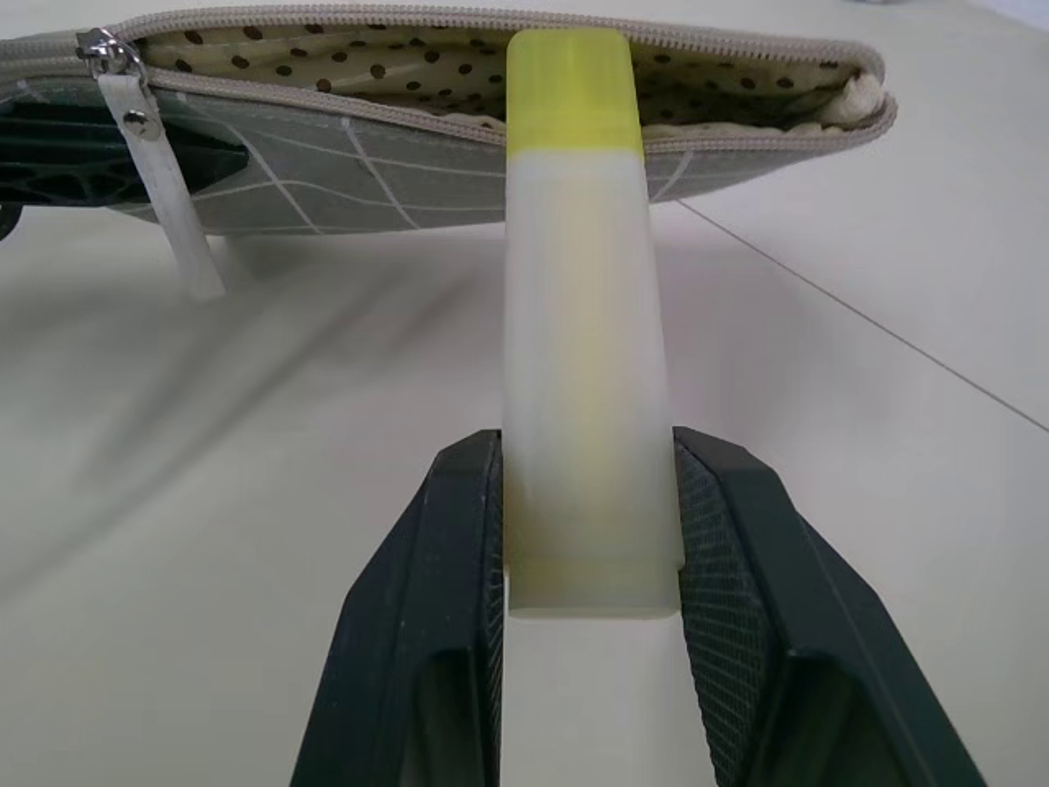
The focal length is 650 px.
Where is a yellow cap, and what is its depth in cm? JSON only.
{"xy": [571, 92], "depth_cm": 11.2}
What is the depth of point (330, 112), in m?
0.133
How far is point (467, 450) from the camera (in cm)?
8.4
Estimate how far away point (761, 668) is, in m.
0.061
